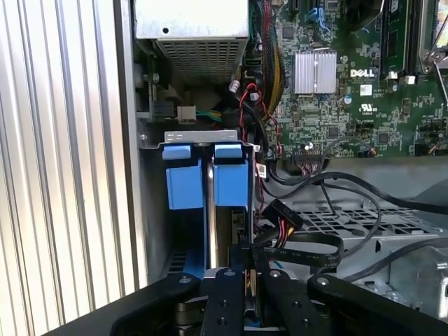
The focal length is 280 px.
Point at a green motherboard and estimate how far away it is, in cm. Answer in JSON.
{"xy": [350, 92], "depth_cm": 30.3}
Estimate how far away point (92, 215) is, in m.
0.327
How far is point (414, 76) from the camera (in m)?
0.285
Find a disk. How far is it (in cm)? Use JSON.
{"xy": [230, 183], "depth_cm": 17.3}
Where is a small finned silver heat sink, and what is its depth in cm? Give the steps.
Pixel: (315, 72)
Edge pixels: (293, 72), (336, 72)
Size in pixels = 336 - 293 = 43 px
Actual size ~ 4.6 cm
Distance = focal length * actual size / size in pixels = 280 * 4.6 / 43 = 30.0 cm
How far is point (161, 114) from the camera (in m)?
0.180
